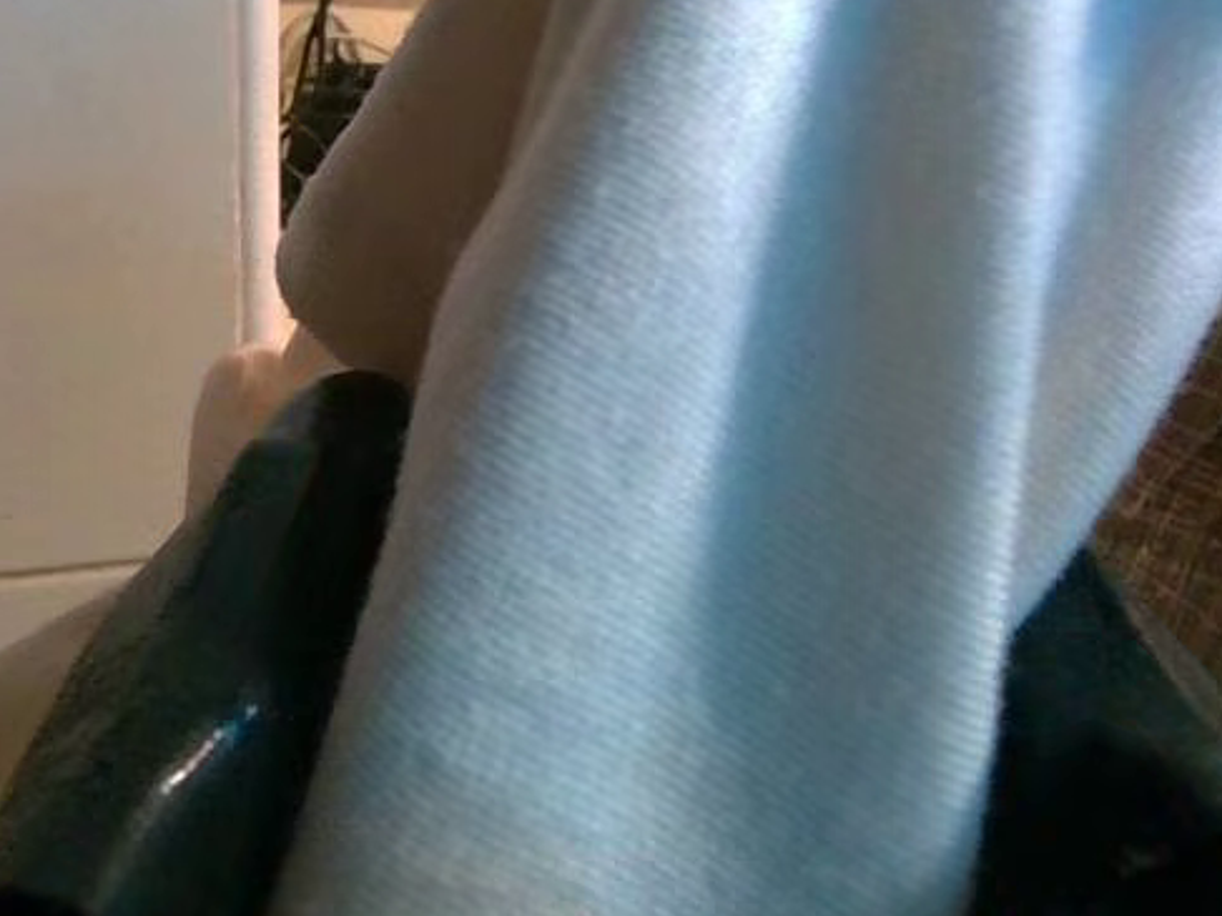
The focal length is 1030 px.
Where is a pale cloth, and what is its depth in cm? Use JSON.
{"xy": [696, 347], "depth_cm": 5.6}
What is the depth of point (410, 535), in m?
0.056
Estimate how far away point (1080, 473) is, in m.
0.061
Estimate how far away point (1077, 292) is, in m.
0.060
